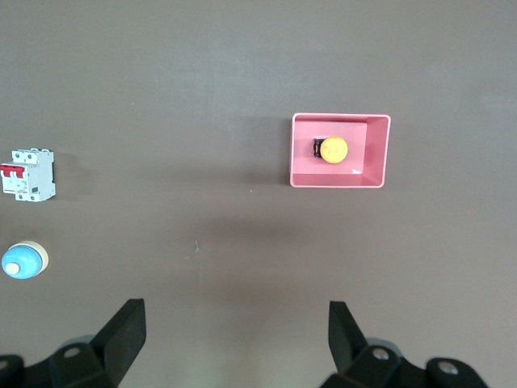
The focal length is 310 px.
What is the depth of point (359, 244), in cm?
57.4
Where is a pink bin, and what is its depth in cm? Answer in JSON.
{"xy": [365, 132], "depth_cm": 52.8}
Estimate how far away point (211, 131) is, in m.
0.516
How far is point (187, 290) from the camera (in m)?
0.577
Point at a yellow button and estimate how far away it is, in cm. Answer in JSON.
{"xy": [333, 149], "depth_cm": 44.8}
